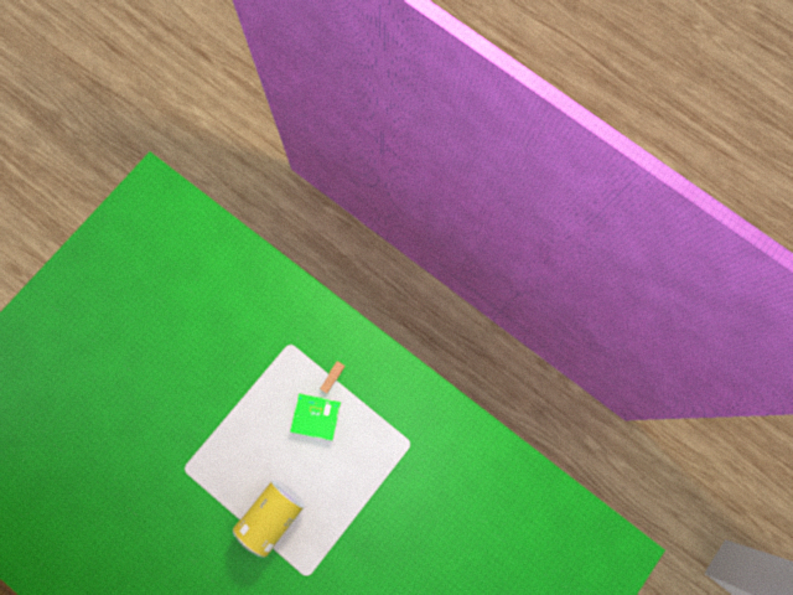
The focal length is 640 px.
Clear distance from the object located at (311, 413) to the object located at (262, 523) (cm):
8.4 centimeters
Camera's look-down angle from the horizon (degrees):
78°
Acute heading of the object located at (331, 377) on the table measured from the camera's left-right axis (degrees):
58°
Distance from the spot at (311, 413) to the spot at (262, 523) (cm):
20.4 centimeters
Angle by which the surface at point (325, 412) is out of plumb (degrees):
90°
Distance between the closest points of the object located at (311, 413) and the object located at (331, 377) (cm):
0.9 centimeters
